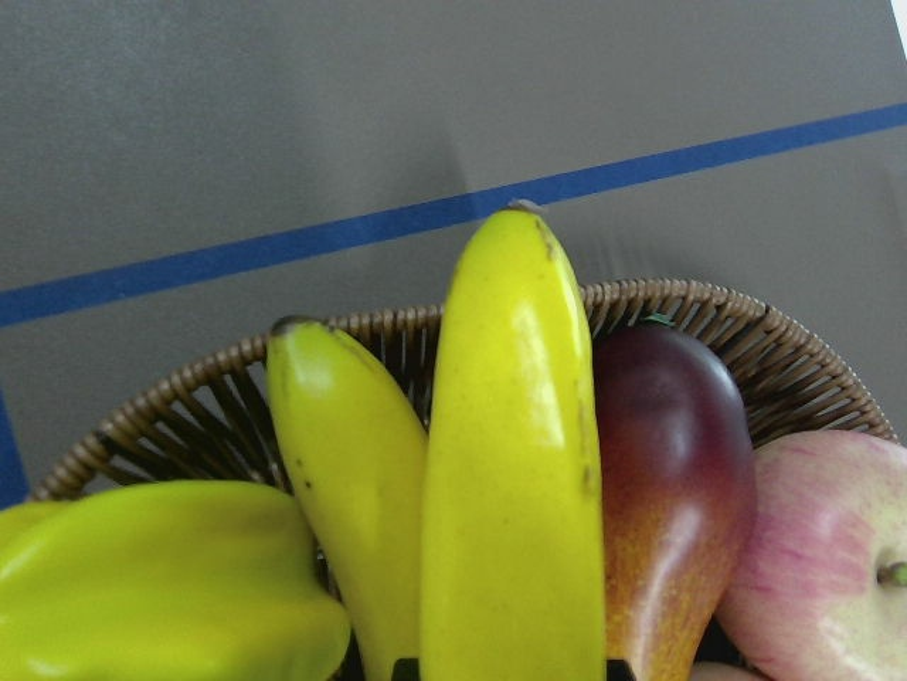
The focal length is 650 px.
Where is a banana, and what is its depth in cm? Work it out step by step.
Location: (512, 511)
Opposite edges: (430, 442), (597, 442)
Size in the image = 597 − 430 = 167 px
Real size ≈ 3.4 cm
Distance from the camera = focal length × real size ÷ size in the image = 650 × 3.4 ÷ 167 = 13.2 cm
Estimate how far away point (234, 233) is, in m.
0.217
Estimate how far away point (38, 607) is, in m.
0.128
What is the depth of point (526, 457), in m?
0.123
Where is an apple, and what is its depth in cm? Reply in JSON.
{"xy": [814, 603], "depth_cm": 18.3}
